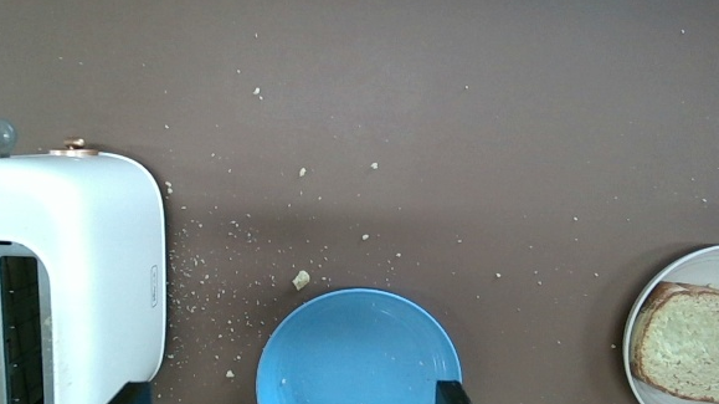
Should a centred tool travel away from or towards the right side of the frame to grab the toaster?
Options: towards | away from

away from

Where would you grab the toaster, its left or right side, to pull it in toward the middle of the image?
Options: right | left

right

